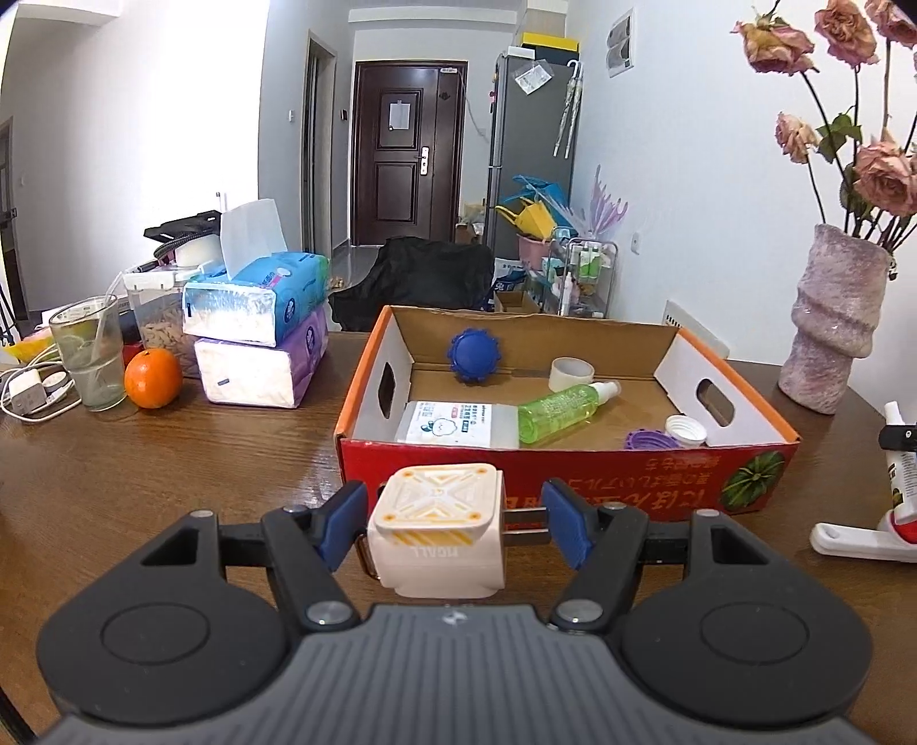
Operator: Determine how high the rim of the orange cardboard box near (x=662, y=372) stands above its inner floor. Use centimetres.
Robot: 7.1 centimetres
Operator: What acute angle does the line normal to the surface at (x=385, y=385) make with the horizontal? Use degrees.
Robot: 20°
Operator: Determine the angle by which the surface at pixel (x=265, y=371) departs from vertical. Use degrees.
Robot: 0°
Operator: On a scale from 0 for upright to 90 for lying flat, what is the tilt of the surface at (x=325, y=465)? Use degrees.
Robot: 90°
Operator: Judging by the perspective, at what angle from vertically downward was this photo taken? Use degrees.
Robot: 62°
